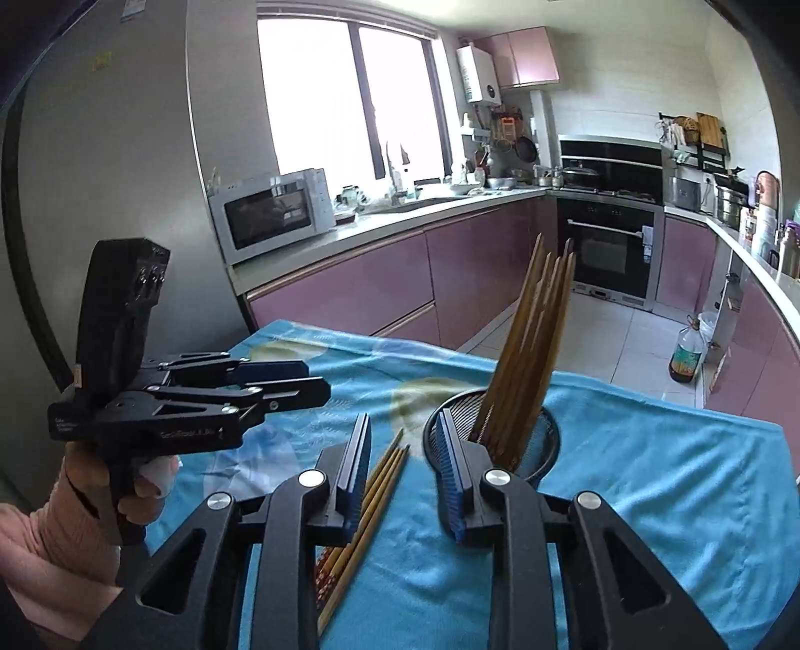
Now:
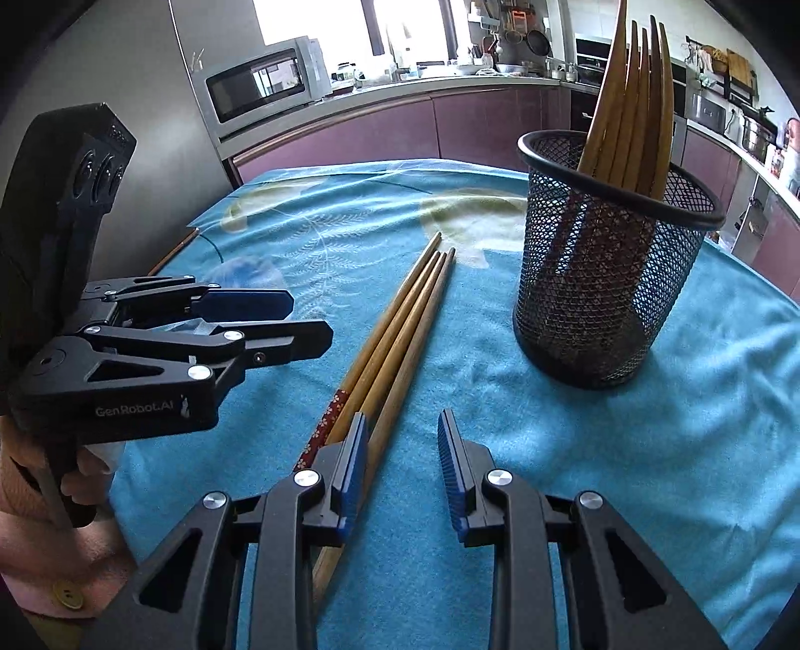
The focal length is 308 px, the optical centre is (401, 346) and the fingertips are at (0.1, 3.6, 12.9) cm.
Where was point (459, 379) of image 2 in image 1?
[399, 538]
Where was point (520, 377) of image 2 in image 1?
[434, 539]
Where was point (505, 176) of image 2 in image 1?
[458, 364]
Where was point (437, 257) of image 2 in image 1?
[397, 452]
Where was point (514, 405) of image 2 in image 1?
[429, 554]
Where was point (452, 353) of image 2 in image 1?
[397, 522]
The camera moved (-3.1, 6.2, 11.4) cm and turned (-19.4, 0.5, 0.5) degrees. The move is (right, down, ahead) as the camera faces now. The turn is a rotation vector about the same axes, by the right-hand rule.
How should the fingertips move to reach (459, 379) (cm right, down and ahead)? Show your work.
Match in image 1: (399, 538)
Lens distortion: large, but it mostly cancels out here
Corrected for the turn = (399, 538) rotated by (19.4, -0.5, -0.5) degrees = (398, 415)
Disparity in x = 398 - 459 = -61 px
Pixels from centre = 398 - 401 = -3 px
Depth = (focal length × move right - pixels from centre × move ahead) / disparity = (308 × (-3.1) - (-3) × 11.4) / (-61) = (-954.8 - (-34.2)) / (-61) = -920.6 / (-61) = 15.1 cm
Right of the camera = (x - centre x) × depth / focal length = (459 - 401) × 15.1 / 308 = 2.8 cm
Down from the camera = (y - centre y) × depth / focal length = (379 - 346) × 15.1 / 308 = 1.6 cm
From the fingertips = (right, down, depth) - fingertips = (2.8, 1.6, 15.1) - (0.1, 3.6, 12.9) = (2.7, -2.0, 2.2) cm
Between the fingers? no
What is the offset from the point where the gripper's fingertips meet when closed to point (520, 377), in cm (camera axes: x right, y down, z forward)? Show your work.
Match in image 1: (434, 539)
Lens distortion: large, but it mostly cancels out here
Corrected for the turn = (434, 539) rotated by (19.4, -0.5, -0.5) degrees = (428, 415)
Disparity in x = 428 - 520 = -92 px
Pixels from centre = 428 - 401 = 27 px
Depth = (focal length × move right - pixels from centre × move ahead) / disparity = (308 × (-3.1) - 27 × 11.4) / (-92) = (-954.8 - 307.8) / (-92) = -1262.6 / (-92) = 13.7 cm
Right of the camera ≈ 5.6 cm
Down from the camera ≈ 1.5 cm
From the fingertips = (right, down, depth) - fingertips = (5.6, 1.5, 13.7) - (0.1, 3.6, 12.9) = (5.5, -2.1, 0.8) cm
Between the fingers? no
